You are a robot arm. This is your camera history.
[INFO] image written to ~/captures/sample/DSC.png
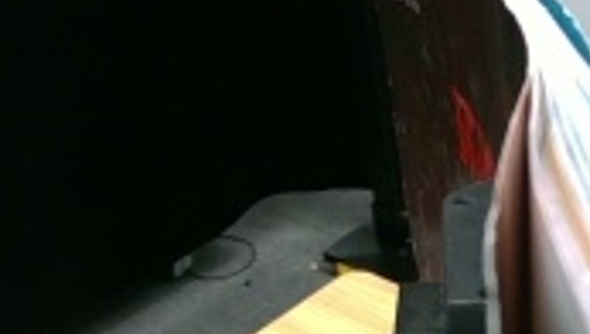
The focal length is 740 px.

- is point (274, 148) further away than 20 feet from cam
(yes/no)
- No
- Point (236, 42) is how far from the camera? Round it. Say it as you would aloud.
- Six feet
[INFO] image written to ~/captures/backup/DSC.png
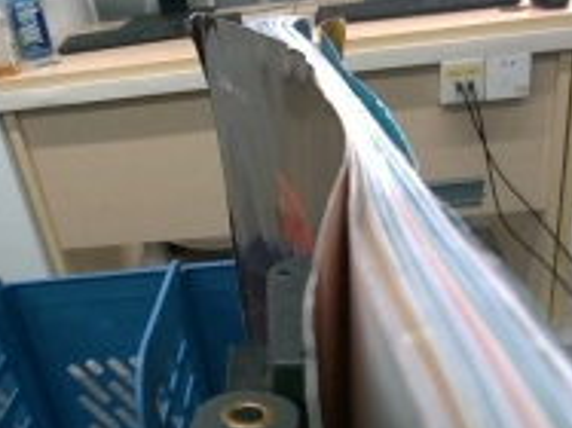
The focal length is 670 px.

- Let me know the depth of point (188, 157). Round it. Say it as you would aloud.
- Five feet
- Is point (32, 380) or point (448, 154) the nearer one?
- Point (32, 380)
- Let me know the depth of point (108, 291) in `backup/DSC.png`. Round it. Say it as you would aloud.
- One foot
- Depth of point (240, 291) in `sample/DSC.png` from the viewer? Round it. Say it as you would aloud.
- Six feet
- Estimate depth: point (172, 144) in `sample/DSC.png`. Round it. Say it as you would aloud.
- Six feet
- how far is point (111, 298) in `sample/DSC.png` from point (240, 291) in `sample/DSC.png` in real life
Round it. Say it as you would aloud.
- One foot
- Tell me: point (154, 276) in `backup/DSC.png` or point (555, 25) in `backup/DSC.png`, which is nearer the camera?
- Point (154, 276) in `backup/DSC.png`
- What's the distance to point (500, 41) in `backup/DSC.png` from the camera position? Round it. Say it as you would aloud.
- Four feet
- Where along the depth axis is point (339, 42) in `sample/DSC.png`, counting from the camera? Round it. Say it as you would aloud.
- Six feet
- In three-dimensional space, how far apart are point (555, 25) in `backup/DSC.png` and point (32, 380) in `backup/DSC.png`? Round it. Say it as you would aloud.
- Four feet
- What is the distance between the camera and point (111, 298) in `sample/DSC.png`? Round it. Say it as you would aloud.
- Six feet
